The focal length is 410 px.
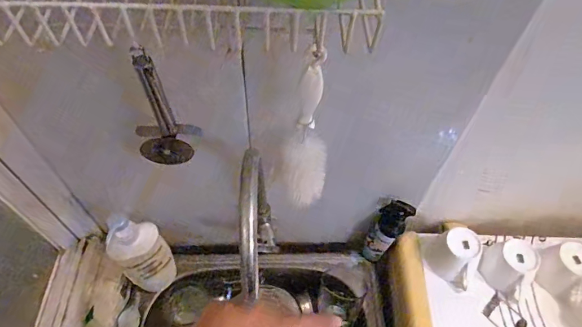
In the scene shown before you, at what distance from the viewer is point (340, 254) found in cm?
81.6

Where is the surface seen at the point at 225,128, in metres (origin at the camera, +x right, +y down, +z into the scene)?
(-0.123, -0.066, 0.764)

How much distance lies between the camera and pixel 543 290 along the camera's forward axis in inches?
26.97

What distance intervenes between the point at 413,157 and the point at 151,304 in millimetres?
624

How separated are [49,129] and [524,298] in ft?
2.60

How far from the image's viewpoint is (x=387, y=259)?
779 mm

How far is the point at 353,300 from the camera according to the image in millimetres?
765

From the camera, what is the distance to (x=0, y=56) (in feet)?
1.53

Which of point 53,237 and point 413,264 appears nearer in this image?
point 53,237

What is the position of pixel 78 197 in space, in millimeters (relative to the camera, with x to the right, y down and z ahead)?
(-347, 56, 665)

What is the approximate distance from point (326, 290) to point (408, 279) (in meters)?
0.16

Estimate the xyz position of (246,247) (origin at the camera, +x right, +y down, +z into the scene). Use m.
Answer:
(-0.042, 0.080, 0.390)

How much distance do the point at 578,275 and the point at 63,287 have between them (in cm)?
84.8

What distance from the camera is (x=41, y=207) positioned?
0.62 metres

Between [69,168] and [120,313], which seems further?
[120,313]

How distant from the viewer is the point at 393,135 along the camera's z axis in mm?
930

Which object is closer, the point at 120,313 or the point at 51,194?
the point at 51,194

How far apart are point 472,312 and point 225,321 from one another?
1.566ft

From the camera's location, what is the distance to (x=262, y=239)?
660 mm

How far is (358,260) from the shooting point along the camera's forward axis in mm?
802

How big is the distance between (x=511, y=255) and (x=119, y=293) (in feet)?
2.23
